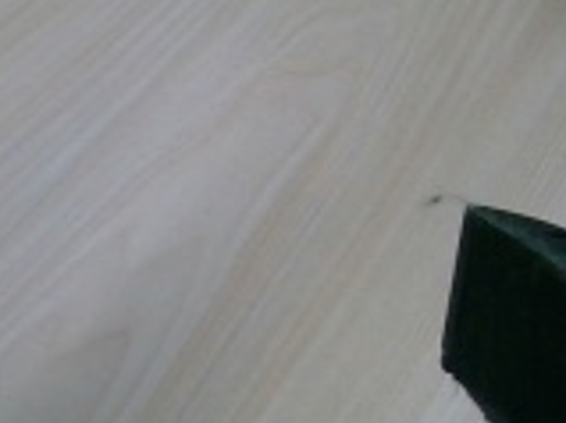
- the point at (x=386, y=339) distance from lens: 26.4 centimeters.
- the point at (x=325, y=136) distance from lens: 29.7 centimeters.
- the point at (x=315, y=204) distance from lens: 28.2 centimeters.
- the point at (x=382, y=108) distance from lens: 30.9 centimeters.
